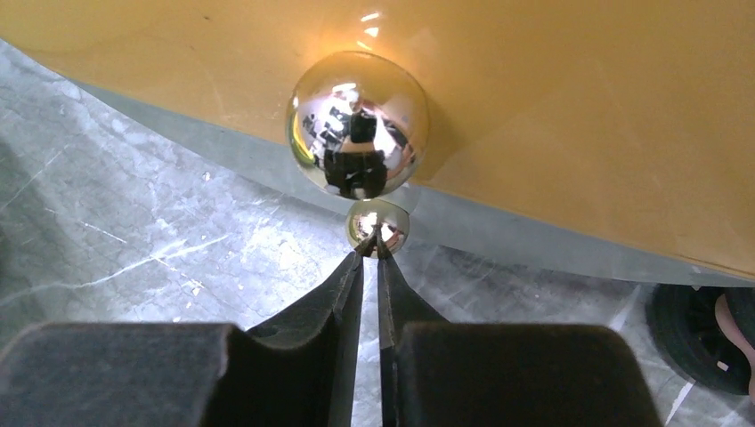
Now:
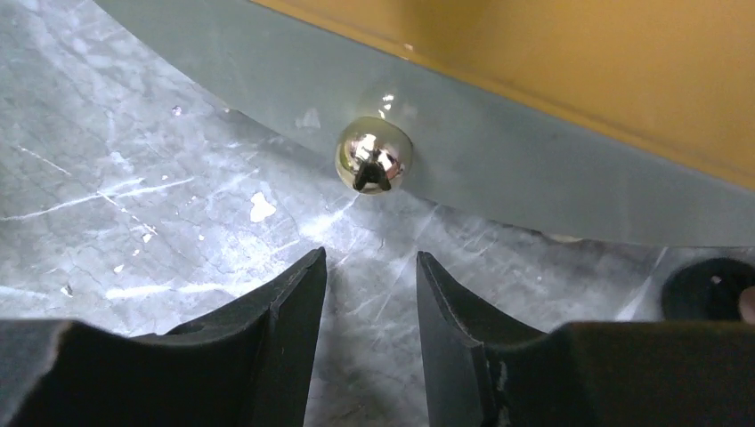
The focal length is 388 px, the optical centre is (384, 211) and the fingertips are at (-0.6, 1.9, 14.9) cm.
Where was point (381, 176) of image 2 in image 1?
[382, 247]
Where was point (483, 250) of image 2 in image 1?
[484, 275]
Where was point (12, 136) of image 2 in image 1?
[76, 214]
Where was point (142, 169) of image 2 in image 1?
[183, 231]
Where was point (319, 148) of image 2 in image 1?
[329, 207]
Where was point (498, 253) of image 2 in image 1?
[498, 277]
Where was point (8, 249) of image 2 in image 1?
[86, 311]
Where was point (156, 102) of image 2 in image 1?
[188, 170]
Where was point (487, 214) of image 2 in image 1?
[484, 250]
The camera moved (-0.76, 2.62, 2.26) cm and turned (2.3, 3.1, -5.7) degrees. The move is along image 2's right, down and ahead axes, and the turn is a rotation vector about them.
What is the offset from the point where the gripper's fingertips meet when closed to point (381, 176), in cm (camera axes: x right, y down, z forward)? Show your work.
Match in image 1: (382, 247)
Lens distortion: small
With the camera's turn undone = (382, 247) rotated by (-2.3, -3.1, 5.7) degrees = (357, 261)
Parallax in y = 261 - 176 = 85 px
Pixels from centre = 261 - 211 = 50 px
Depth = (focal length * move down - pixels from centre * move ahead) / parallax = (388 * 2.62 - 50 * 2.26) / 85 = (1016.56 - 113) / 85 = 903.56 / 85 = 10.6 cm
Right of the camera = (x - centre x) * depth / focal length = (381 - 384) * 10.6 / 388 = -0.1 cm
Down from the camera = (y - centre y) * depth / focal length = (176 - 211) * 10.6 / 388 = -1.0 cm
From the fingertips = (right, down, depth) - fingertips = (-0.1, -1.0, 10.6) - (-0.6, 1.9, 14.9) = (0.5, -2.9, -4.3) cm
Between the fingers? no
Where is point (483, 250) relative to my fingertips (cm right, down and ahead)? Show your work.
Match in image 1: (484, 275)
Lens distortion: small
With the camera's turn undone = (484, 275) rotated by (-2.3, -3.1, 5.7) degrees = (455, 299)
Parallax in y = 299 - 250 = 49 px
Pixels from centre = 299 - 211 = 88 px
Depth = (focal length * move down - pixels from centre * move ahead) / parallax = (388 * 2.62 - 88 * 2.26) / 49 = (1016.56 - 198.88) / 49 = 817.68 / 49 = 16.7 cm
Right of the camera = (x - centre x) * depth / focal length = (483 - 384) * 16.7 / 388 = 4.3 cm
Down from the camera = (y - centre y) * depth / focal length = (250 - 211) * 16.7 / 388 = 1.7 cm
From the fingertips = (right, down, depth) - fingertips = (4.3, 1.7, 16.7) - (-0.6, 1.9, 14.9) = (4.9, -0.2, 1.8) cm
Between the fingers? maybe
